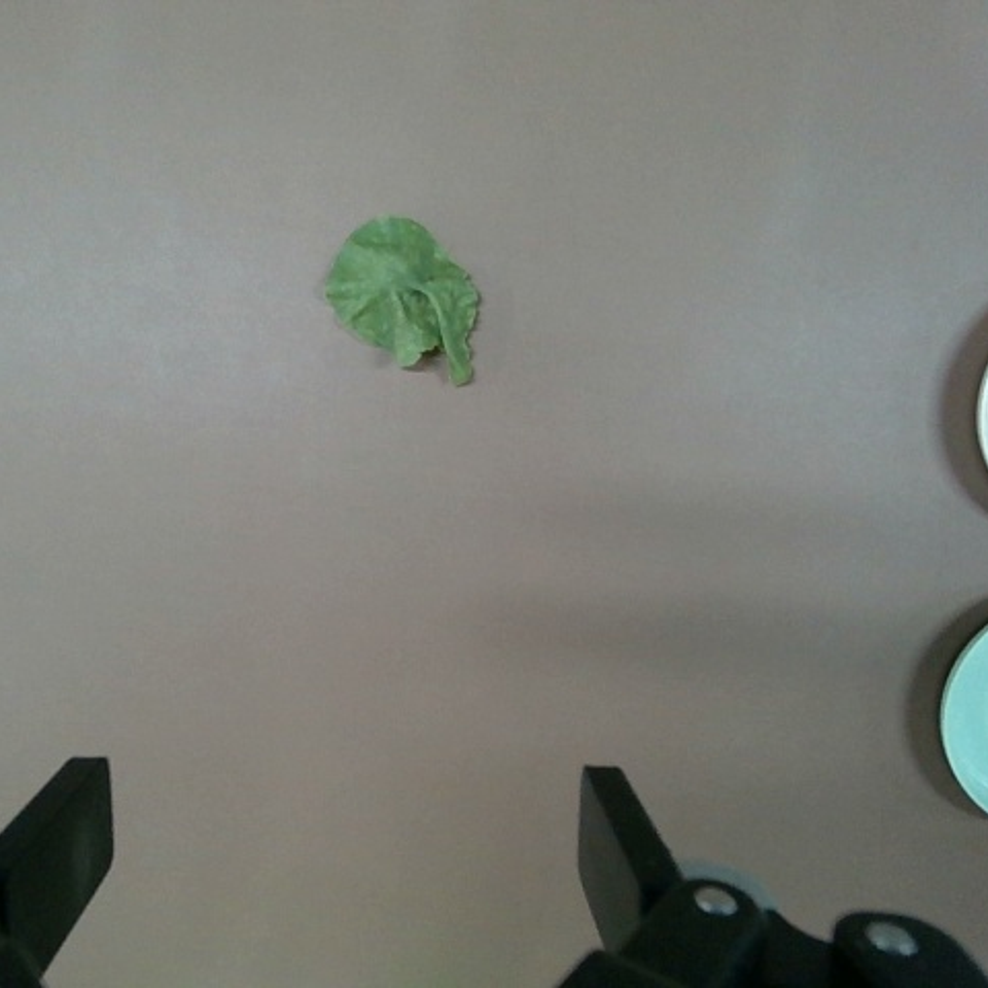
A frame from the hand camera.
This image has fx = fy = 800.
To grasp the leaf, what opening width is needed? No need to be exact. Tell me briefly.
The true width of the leaf is 0.08 meters.

What is the depth value of the leaf? No need to be exact. Tell me briefly.
Seen from the camera, the leaf lies at a depth of 0.60 meters.

Along whichever side is longest, how long is the leaf? No need to be exact. Tell me briefly.
The true length of the leaf, not its pixel size, is 0.12 meters.

